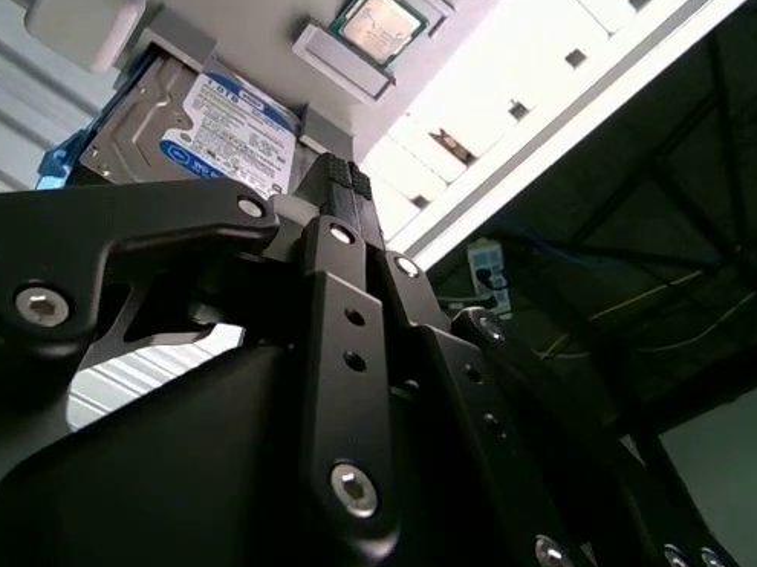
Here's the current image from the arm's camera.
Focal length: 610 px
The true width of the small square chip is 3.5 centimeters.
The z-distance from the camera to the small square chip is 30.7 centimeters.
